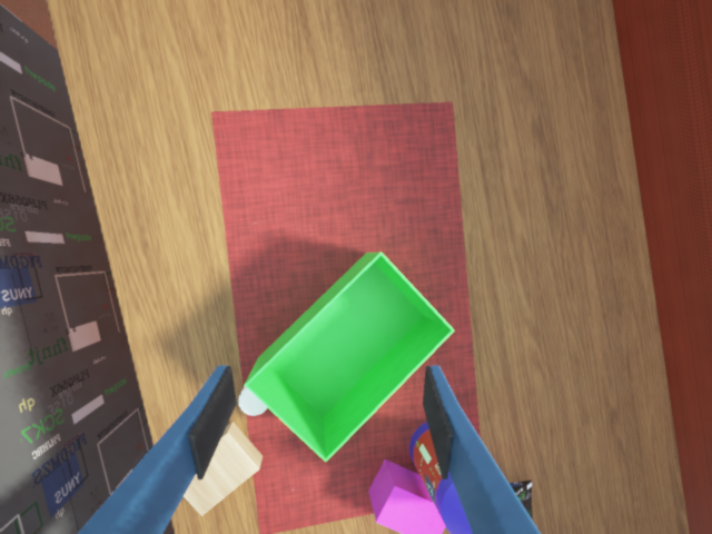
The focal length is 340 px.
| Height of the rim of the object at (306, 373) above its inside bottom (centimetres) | 8 |
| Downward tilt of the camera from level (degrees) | 82 |
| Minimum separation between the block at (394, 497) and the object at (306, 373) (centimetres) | 9 |
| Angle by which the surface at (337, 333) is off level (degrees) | 0 |
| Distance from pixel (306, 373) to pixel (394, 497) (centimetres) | 16 |
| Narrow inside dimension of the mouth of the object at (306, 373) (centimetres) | 10 |
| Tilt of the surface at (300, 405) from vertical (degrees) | 1 |
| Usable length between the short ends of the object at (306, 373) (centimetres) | 17 |
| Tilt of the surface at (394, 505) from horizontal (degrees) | 0 |
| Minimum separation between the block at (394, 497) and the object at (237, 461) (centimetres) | 13 |
